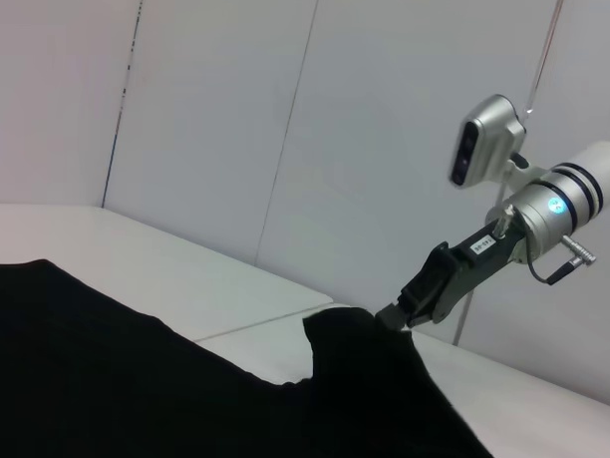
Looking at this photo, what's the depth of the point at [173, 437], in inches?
Its depth is about 18 inches.

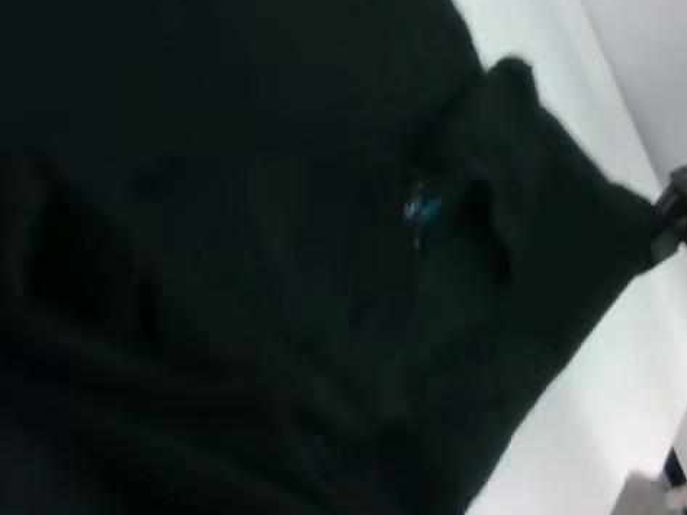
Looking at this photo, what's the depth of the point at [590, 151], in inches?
Its depth is about 29 inches.

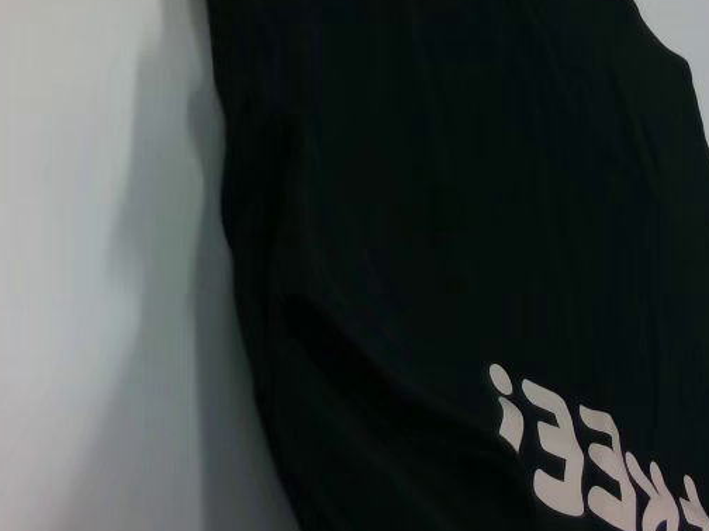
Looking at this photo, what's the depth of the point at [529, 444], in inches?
Its depth is about 13 inches.

